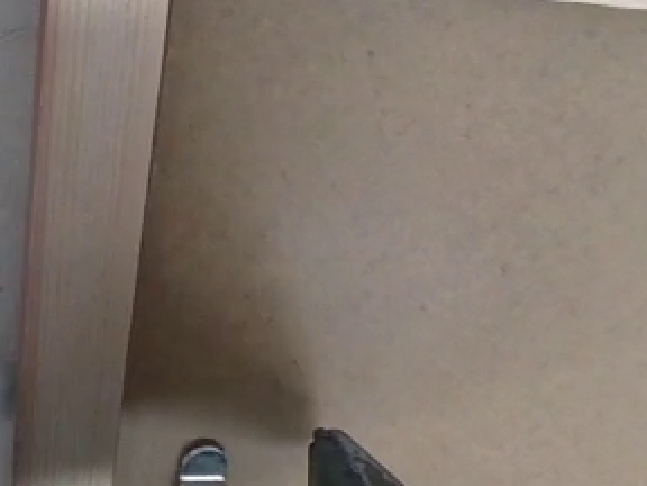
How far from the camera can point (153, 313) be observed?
14.6cm

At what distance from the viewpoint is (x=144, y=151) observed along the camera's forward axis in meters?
0.14

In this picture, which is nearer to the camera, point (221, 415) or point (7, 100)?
point (7, 100)

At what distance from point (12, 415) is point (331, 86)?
71 mm

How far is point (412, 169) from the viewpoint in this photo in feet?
0.49

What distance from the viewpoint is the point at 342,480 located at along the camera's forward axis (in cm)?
11.9

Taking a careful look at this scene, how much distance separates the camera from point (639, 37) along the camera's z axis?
15.0 centimetres

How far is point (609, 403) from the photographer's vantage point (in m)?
0.18

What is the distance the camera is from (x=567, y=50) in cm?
14.8

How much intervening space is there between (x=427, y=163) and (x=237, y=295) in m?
0.04

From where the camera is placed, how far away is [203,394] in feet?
0.51

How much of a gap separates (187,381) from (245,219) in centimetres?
2.9

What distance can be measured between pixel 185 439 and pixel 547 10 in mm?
86

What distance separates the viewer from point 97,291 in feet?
0.46

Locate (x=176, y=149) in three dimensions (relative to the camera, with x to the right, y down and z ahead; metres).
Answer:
(-0.021, -0.013, 0.136)

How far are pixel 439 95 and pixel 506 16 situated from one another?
0.01 metres

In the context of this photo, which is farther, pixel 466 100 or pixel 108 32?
pixel 466 100

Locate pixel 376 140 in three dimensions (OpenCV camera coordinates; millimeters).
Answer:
(7, -15, 145)

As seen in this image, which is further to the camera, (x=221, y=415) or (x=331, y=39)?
(x=221, y=415)

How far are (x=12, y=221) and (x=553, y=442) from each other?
0.346ft

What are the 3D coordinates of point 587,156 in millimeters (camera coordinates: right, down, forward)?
(40, -13, 157)
